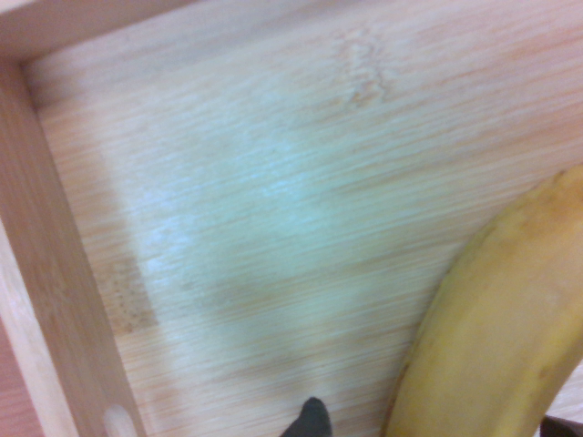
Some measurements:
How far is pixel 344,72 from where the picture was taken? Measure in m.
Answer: Approx. 0.136 metres.
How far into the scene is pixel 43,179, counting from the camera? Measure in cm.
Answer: Approx. 13.2 centimetres.
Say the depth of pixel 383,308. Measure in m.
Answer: Approx. 0.140 metres.
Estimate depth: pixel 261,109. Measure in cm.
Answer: Approx. 13.7 centimetres.
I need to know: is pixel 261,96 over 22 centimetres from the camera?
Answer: Nope.
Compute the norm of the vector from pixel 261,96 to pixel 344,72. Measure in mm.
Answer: Approx. 21 millimetres.
